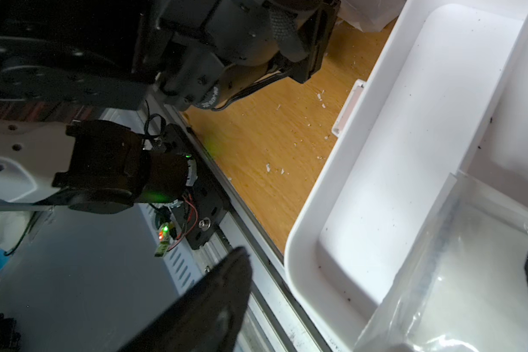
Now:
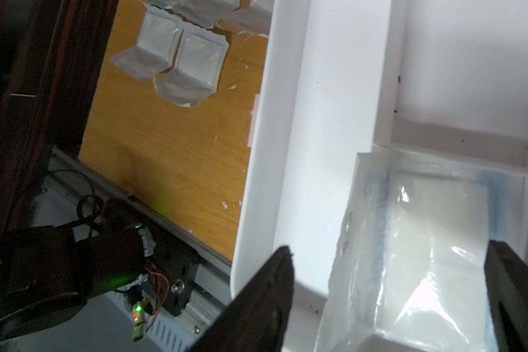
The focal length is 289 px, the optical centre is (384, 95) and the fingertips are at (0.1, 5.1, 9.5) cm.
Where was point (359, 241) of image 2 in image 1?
[422, 252]
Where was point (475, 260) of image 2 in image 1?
[527, 316]
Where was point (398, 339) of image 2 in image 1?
out of view
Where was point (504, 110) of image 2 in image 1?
out of view
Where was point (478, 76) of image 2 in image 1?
out of view
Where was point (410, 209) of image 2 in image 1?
[470, 241]
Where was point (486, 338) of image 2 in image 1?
out of view
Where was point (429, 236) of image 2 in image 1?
[484, 275]
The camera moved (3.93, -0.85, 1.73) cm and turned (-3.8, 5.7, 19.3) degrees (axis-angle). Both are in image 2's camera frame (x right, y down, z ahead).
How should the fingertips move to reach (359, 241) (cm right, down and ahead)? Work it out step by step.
Same point in image 1: (422, 252)
Lens distortion: small
Corrected for the turn = (422, 252) rotated by (3.8, -5.7, -19.3) degrees = (437, 211)
Parallax in x = 437 − 359 = 78 px
Pixels from centre = 437 − 384 = 53 px
Depth = (focal length × move right − pixels from centre × move ahead) / parallax = (289 × 3.93 − 53 × 1.73) / 78 = (1135.77 − 91.69) / 78 = 1044.08 / 78 = 13.4 cm
Right of the camera ≈ -1.2 cm
Down from the camera ≈ 6.4 cm
From the fingertips = (right, down, depth) − fingertips = (-1.2, 6.4, 13.4) − (0.1, 5.1, 9.5) = (-1.3, 1.3, 3.9) cm
Between the fingers? no
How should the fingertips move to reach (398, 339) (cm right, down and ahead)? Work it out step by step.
Same point in image 1: out of view, so can't triangulate
Depth ≈ 14.8 cm
Right of the camera ≈ 0.7 cm
Down from the camera ≈ 11.7 cm
From the fingertips = (right, down, depth) − fingertips = (0.7, 11.7, 14.8) − (0.1, 5.1, 9.5) = (0.6, 6.6, 5.3) cm
Between the fingers? no
